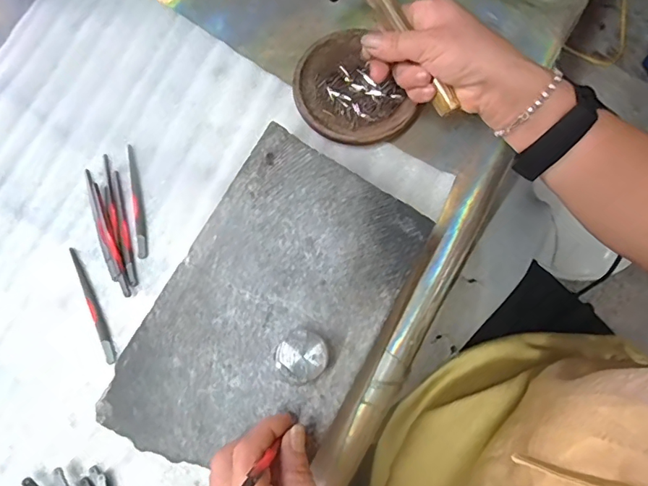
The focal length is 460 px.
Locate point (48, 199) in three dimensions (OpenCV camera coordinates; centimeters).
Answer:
(-23.8, -3.8, 39.6)

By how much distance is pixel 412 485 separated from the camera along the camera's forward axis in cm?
38.5

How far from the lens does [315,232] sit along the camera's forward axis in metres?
0.345

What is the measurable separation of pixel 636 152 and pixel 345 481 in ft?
1.088

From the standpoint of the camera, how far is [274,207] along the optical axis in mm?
347

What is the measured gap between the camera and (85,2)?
0.441 meters

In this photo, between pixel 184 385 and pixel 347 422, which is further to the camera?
pixel 347 422

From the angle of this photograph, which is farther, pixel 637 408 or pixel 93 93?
pixel 93 93

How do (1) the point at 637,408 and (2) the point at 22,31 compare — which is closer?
(1) the point at 637,408

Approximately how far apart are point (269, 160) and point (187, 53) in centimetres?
16.1

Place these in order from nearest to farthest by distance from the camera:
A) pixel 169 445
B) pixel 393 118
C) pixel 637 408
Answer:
pixel 637 408 → pixel 169 445 → pixel 393 118

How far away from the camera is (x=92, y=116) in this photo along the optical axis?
1.370 ft

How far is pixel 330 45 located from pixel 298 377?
0.995ft

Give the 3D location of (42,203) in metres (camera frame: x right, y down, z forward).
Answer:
(-0.243, -0.034, 0.395)

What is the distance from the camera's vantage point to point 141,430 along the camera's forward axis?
311mm

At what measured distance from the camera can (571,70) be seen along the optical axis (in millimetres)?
1089

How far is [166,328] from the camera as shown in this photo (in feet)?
1.067

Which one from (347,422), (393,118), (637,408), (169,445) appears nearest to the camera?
(637,408)

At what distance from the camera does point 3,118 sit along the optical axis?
0.411m

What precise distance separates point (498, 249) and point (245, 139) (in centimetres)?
29.1

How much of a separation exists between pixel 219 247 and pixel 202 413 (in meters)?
0.117

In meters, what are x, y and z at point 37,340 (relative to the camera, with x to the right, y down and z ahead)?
(-0.232, 0.079, 0.371)

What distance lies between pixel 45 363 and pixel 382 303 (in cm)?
27.4
